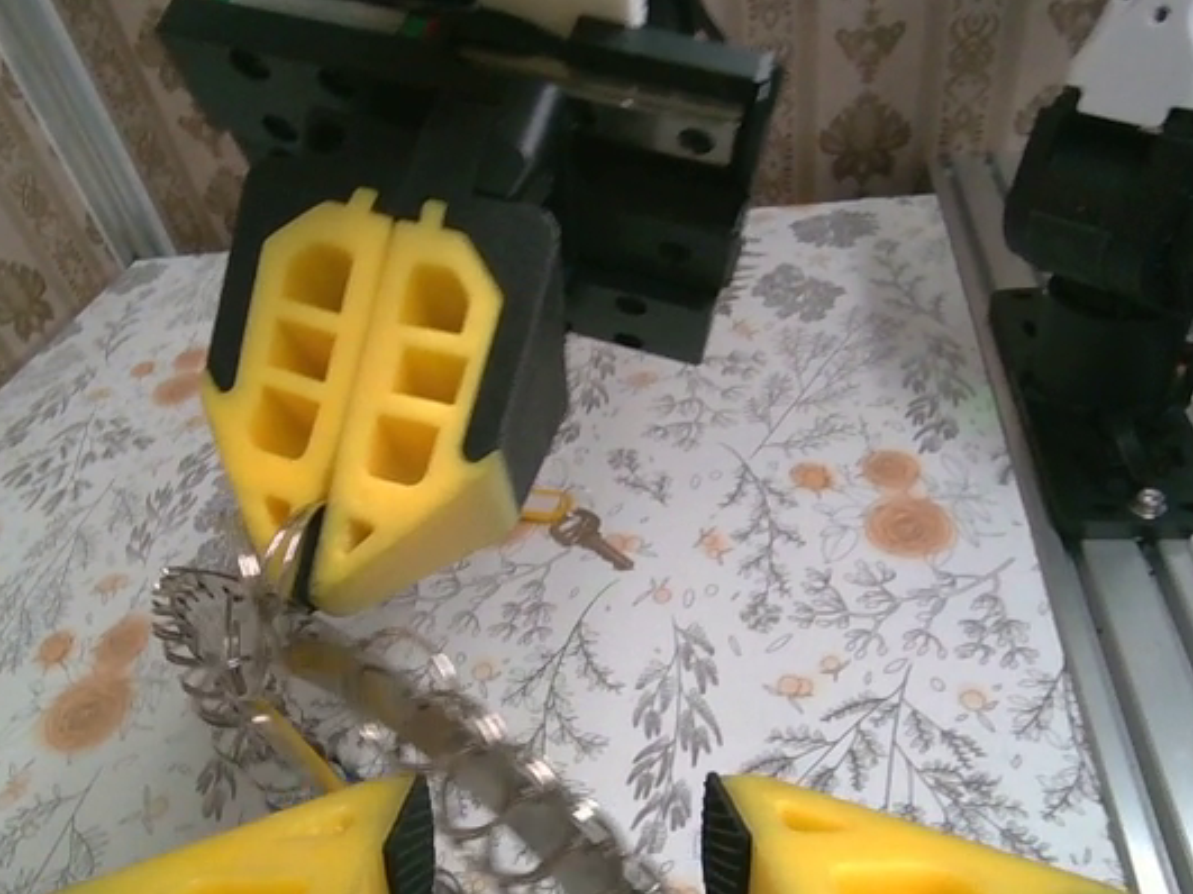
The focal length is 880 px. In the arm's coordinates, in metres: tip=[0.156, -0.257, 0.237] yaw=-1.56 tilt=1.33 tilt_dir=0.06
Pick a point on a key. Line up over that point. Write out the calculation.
Key: pixel (576, 528)
Going straight down, the gripper lands: below the image
Error right in the image ~ -0.033 m
Error up in the image ~ 0.283 m
Image right, in the arm's axes = (cos(yaw), sin(yaw)) = (cos(-1.56), sin(-1.56)) = (0.011, -1.000)
Image up, in the arm's axes = (-sin(yaw), cos(yaw)) = (1.000, 0.011)
Move = error right * image right + error up * image up = -0.033 * (0.011, -1.000) + 0.283 * (1.000, 0.011) = (0.283, 0.036) m
Goal = tip + move = (0.156, -0.257) + (0.283, 0.036) = (0.439, -0.221) m
Distance to move = sqrt(0.283**2 + 0.036**2) = 0.285 m
Already lined up (within 0.02 m)? 0.285 >= 0.02, so no
